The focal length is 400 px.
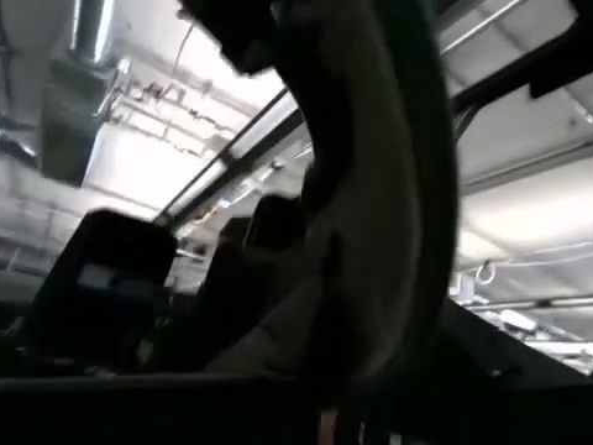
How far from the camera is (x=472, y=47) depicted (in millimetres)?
2190

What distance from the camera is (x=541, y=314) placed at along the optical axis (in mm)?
4247

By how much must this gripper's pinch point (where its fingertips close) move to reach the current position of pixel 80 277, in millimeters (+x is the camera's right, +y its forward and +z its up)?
(-110, 66, -3)

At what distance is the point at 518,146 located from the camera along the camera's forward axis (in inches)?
106.06

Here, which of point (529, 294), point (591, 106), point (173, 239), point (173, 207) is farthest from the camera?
point (529, 294)

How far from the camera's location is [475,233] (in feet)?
12.506

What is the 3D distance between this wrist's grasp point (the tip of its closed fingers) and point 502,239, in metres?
4.195

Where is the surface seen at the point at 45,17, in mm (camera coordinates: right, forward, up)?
(-1392, 2359, 1139)

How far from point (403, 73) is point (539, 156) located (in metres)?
3.144

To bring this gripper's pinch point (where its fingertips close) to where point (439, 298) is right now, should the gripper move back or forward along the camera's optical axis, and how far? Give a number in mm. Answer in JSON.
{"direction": "back", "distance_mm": 38}

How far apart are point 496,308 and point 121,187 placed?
4.239 meters

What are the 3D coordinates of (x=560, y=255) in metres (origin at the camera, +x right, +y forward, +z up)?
(2.627, 3.729, -0.326)

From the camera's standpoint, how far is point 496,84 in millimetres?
657

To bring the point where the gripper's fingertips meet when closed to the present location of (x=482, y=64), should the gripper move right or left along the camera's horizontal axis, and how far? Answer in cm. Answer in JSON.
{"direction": "right", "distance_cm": 107.2}

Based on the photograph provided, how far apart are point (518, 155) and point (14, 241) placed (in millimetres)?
5093

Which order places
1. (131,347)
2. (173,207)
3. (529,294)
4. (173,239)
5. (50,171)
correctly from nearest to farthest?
1. (131,347)
2. (173,239)
3. (173,207)
4. (50,171)
5. (529,294)

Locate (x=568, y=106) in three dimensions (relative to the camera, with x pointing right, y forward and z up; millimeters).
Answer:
(1653, 2270, 704)

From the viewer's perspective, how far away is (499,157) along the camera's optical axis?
2842mm

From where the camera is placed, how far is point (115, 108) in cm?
293.0

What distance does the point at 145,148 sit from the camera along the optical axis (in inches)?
125.75

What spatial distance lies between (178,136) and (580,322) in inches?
175.34

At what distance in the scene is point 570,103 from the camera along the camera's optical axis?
2243 millimetres

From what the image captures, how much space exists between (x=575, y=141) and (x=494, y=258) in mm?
1970

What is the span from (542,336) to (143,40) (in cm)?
478.9

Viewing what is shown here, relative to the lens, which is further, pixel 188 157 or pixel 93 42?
pixel 188 157

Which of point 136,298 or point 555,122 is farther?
point 555,122
